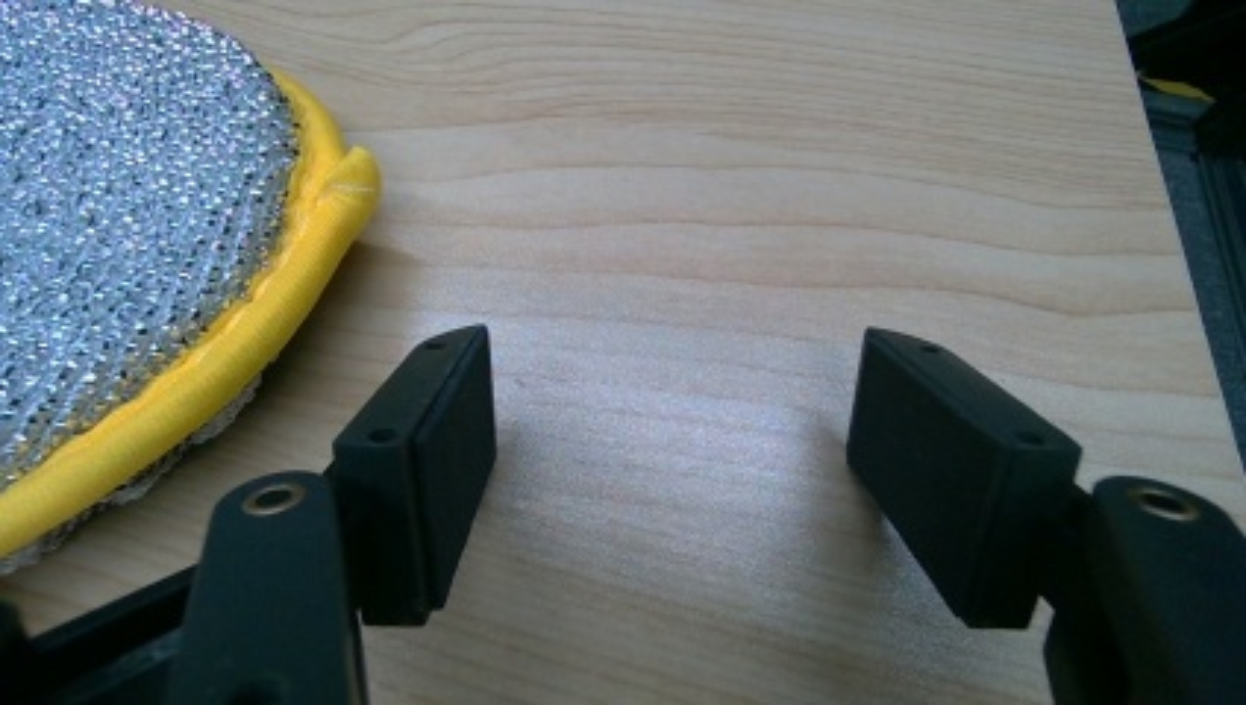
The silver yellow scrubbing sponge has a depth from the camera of 0.10 meters.
